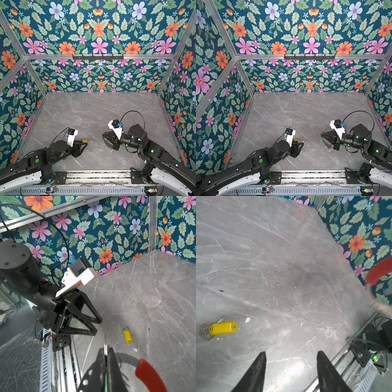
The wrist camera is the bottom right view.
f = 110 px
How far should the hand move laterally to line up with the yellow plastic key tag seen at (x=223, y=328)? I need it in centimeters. Left by 14 centimeters
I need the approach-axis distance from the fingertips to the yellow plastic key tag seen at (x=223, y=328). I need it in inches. 4 inches
